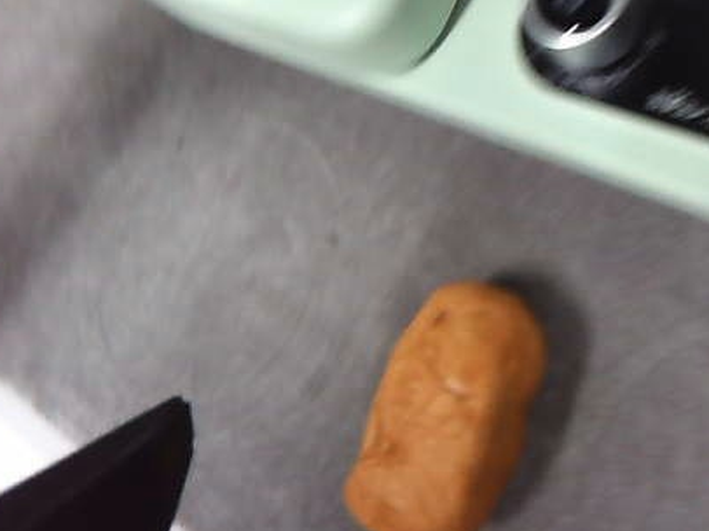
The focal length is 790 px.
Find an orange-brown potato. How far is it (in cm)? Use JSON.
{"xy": [460, 383], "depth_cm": 25.6}
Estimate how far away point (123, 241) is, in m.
0.398
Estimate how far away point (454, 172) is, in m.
0.330
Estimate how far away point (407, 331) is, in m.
0.274
